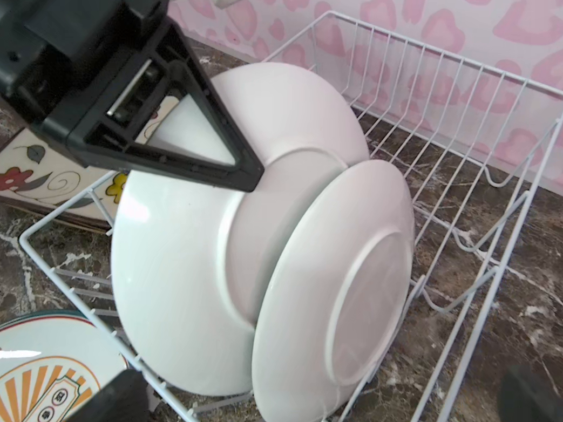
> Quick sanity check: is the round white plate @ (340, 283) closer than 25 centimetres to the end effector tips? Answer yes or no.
yes
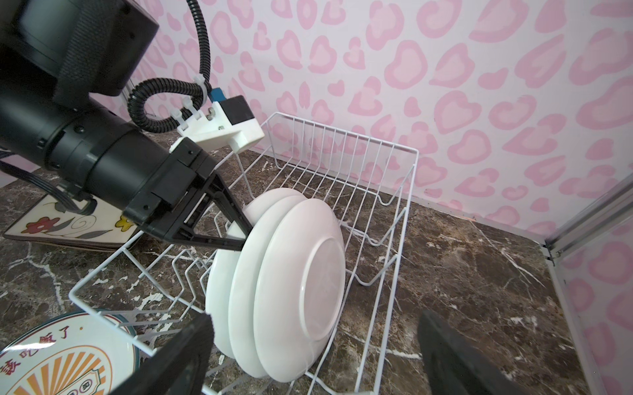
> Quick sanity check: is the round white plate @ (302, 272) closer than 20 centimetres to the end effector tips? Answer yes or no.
yes
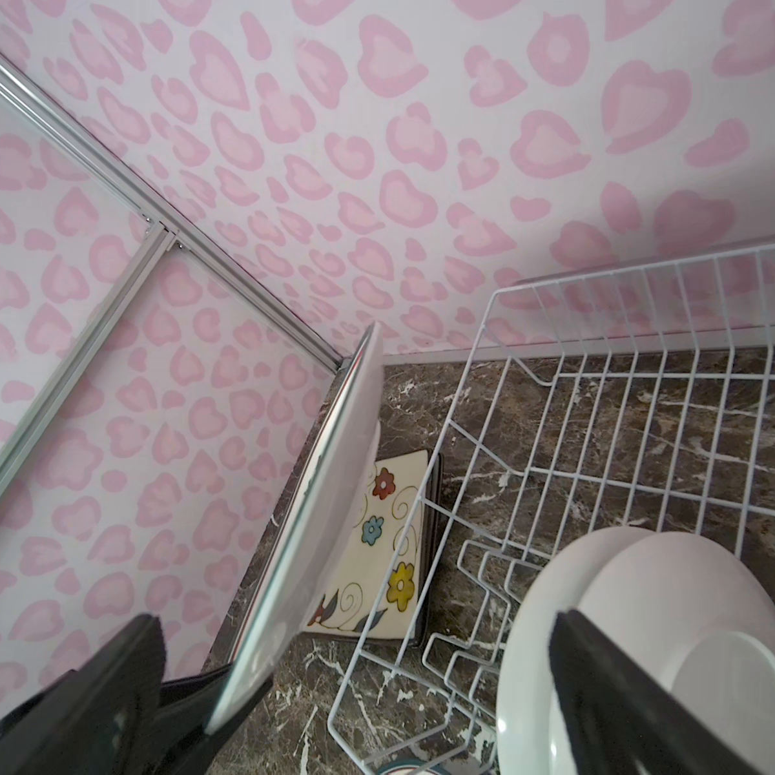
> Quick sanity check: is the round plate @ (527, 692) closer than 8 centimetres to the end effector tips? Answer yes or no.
no
